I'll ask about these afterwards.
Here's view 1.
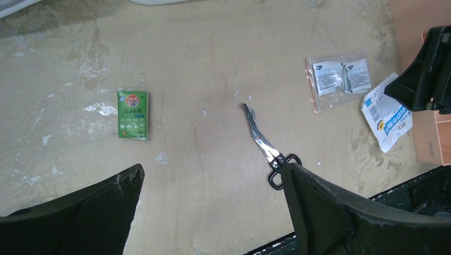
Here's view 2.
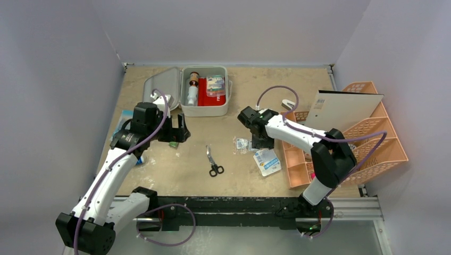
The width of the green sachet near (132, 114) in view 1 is 3.4 cm.
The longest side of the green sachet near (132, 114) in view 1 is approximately 5.7 cm.
